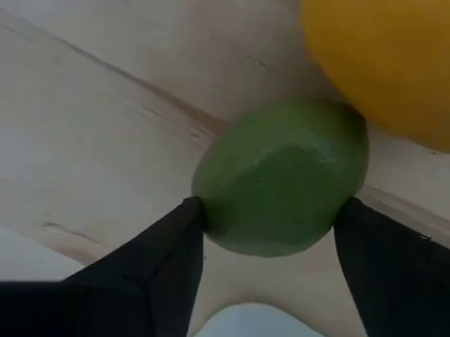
Query: From the camera's view, to catch the yellow-orange fruit at (438, 43) before it topples sideways into the dark green fruit at (281, 176), put the support on its right or left side?
Result: left
Query: Rotate this picture by 180°. Which side is the dark green fruit at (281, 176) on relative to the yellow-orange fruit at (438, 43), left or right?
Result: right
